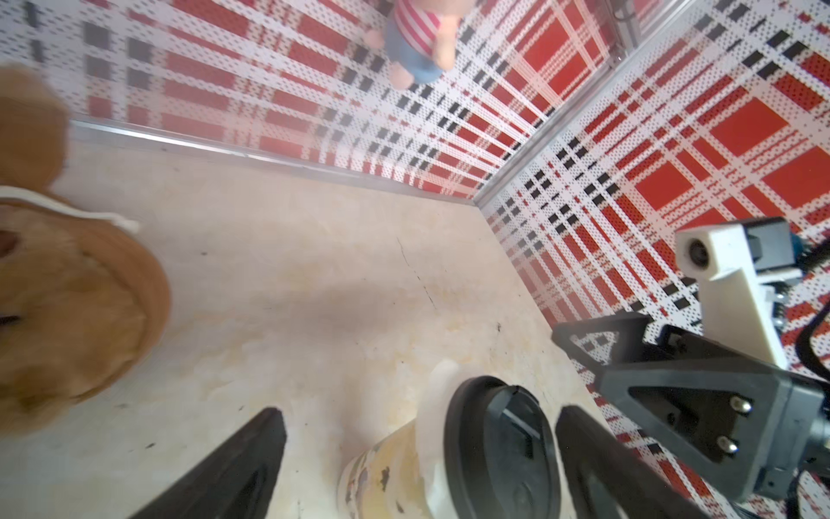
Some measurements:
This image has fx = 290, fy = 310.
The black round lid, left or right of the fingertips, and how much? Round it.
Just about 4 cm right.
How far away along the pointing direction is the black round lid from the gripper fingertips? Round it.
Around 4 cm forward.
Homework: given the wrist camera view, must the robot's hand move up or down to point directly at the black round lid?
Go down to aim at the black round lid.
